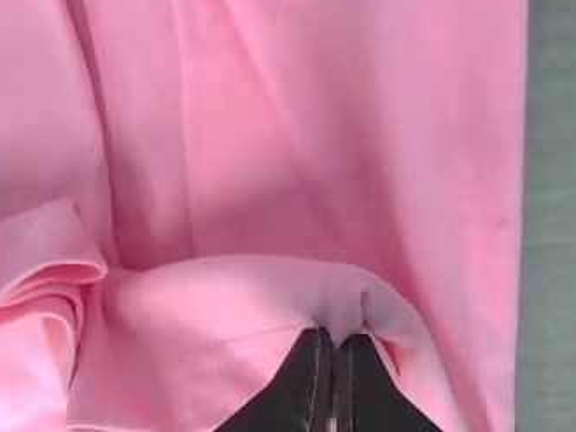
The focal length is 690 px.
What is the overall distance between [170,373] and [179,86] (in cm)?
8.1

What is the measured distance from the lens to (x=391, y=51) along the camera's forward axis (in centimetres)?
17.8

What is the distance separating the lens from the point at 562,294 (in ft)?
0.667

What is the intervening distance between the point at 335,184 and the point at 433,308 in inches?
1.78

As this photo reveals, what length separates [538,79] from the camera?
0.603ft

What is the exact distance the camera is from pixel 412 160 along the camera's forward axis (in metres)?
0.184

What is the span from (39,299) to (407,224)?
3.97 inches

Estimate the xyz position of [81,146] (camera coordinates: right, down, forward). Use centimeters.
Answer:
(-6.1, -2.0, 21.1)

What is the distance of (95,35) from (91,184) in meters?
0.043

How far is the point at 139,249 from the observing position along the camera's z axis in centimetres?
21.7

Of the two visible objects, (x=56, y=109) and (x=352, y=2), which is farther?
(x=56, y=109)

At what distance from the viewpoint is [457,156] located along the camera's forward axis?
184 millimetres

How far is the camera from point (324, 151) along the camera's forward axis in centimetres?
19.3

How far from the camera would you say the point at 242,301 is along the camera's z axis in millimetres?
177

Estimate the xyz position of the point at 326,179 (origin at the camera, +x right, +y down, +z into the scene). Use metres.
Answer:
(0.011, -0.010, 0.195)

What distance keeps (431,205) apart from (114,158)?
0.096 metres

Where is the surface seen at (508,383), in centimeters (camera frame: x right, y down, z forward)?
(6.8, 5.2, 20.4)

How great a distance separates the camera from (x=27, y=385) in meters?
0.201

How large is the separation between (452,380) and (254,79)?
0.343 ft

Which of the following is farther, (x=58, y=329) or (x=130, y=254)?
(x=130, y=254)

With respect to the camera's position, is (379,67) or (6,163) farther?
(6,163)
